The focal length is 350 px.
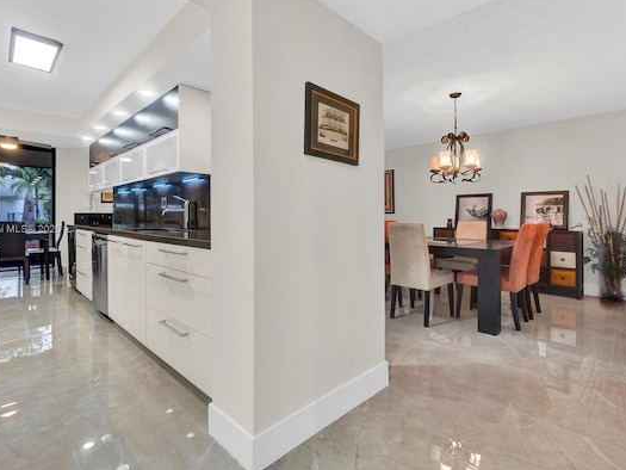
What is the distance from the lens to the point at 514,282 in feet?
10.6

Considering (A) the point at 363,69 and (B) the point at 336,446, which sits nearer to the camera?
(B) the point at 336,446

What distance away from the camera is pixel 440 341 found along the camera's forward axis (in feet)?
9.66

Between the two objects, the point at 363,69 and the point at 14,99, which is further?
the point at 14,99

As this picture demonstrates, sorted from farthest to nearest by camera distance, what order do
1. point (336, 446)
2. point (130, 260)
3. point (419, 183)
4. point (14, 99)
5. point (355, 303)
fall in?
point (419, 183) > point (14, 99) > point (130, 260) > point (355, 303) > point (336, 446)

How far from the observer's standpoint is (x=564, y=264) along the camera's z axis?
4.68 meters

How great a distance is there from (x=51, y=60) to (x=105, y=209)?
11.2ft

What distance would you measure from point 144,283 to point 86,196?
492cm

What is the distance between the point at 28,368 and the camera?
224cm

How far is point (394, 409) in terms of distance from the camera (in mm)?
1913

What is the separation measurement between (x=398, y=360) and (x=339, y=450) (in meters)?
1.11

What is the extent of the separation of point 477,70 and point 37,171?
24.3ft

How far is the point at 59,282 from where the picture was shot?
5.06 metres

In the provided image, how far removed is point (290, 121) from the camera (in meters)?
1.57

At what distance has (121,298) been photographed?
109 inches

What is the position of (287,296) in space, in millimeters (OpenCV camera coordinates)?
(-119, 278, 1569)

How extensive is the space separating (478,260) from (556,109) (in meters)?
2.54

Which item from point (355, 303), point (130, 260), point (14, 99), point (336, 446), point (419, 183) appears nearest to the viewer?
point (336, 446)

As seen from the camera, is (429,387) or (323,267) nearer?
(323,267)

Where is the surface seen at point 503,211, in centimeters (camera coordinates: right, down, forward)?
(282, -35, 536)

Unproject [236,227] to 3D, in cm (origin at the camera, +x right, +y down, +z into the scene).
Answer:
(-34, -3, 148)

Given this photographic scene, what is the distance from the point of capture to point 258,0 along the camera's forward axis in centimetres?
142

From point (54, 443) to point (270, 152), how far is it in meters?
1.65
